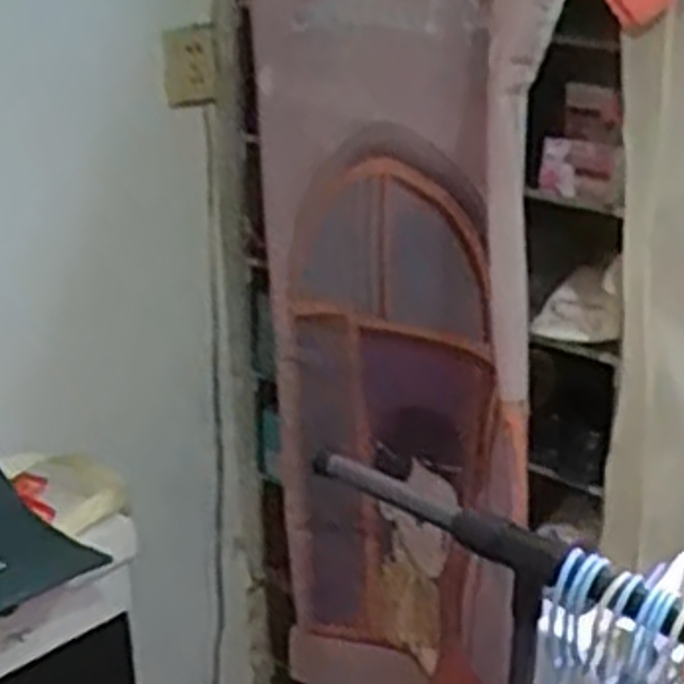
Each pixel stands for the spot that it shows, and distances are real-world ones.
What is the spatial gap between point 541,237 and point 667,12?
0.320 metres

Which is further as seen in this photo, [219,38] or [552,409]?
[219,38]

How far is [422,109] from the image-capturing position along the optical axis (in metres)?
1.425

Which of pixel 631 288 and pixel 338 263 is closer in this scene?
pixel 631 288

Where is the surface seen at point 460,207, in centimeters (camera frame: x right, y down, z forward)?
(14.6, -16.6, 143.2)

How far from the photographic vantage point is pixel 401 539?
1594 millimetres

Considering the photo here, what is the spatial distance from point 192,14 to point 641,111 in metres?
0.669

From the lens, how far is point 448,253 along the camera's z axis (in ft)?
4.862

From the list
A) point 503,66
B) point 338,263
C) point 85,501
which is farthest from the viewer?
point 338,263

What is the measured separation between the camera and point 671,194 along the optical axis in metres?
1.265

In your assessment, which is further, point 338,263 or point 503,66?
point 338,263

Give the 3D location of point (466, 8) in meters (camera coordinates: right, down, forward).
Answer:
(0.145, -0.389, 1.357)

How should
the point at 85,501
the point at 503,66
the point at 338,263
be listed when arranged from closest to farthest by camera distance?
1. the point at 503,66
2. the point at 85,501
3. the point at 338,263

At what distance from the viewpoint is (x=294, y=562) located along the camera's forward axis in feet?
5.813

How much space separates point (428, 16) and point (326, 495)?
2.191 ft

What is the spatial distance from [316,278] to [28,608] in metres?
0.555

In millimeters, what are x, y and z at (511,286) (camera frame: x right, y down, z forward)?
(183, -60, 1248)

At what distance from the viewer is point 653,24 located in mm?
1180

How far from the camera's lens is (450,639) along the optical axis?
61.13 inches

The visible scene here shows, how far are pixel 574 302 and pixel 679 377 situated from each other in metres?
0.168

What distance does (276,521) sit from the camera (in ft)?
5.921

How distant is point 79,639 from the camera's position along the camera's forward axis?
1313 millimetres

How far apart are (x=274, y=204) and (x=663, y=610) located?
101.3 centimetres
